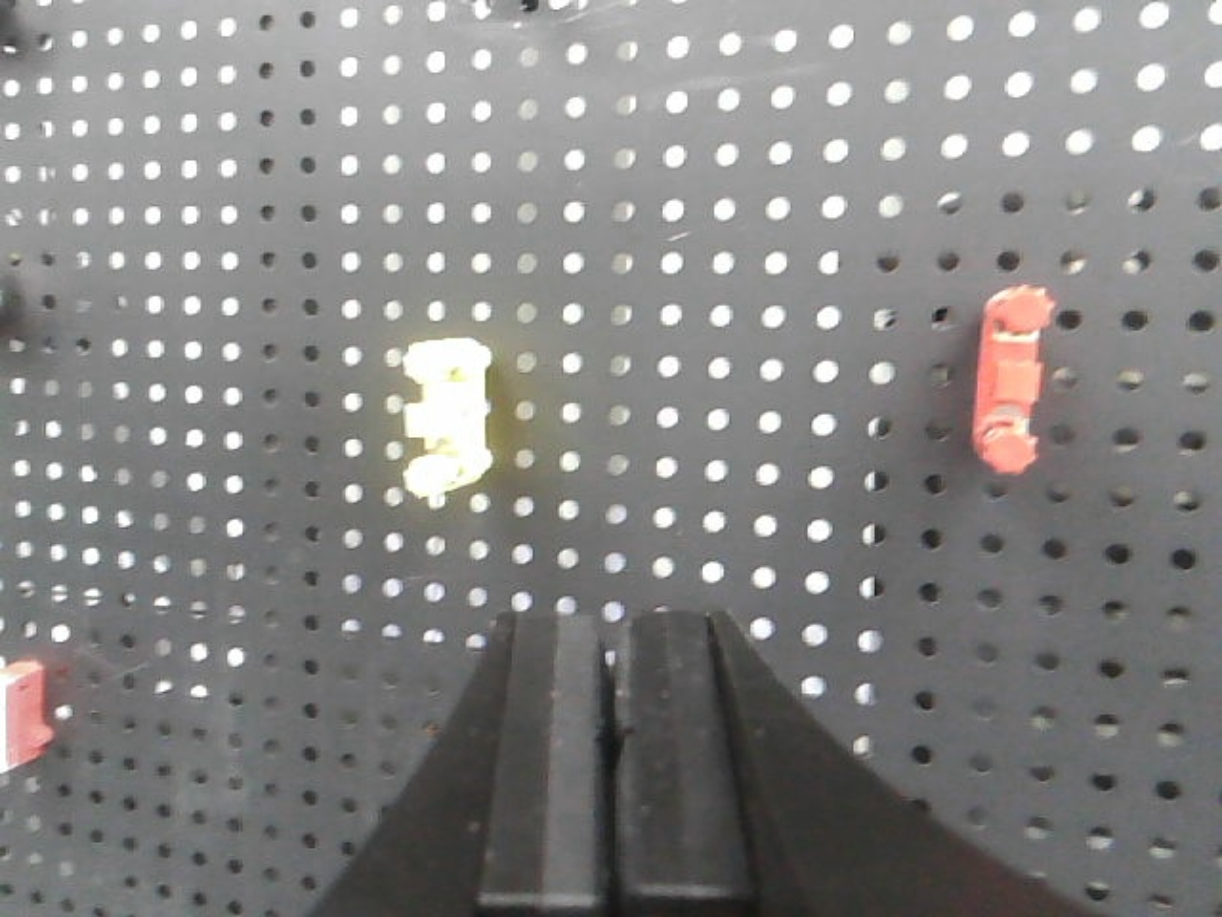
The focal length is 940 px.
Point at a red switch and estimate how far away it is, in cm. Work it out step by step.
Location: (1007, 375)
Endpoints: (1000, 473), (1020, 285)
Apparent size = sqrt((1020 - 1000)^2 + (473 - 285)^2) = 189 px
Real size: about 5.1 cm
Distance from the camera = focal length * real size / apparent size = 940 * 5.1 / 189 = 25.4 cm
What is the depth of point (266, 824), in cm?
34.8
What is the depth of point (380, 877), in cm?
6.7
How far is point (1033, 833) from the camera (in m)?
0.276
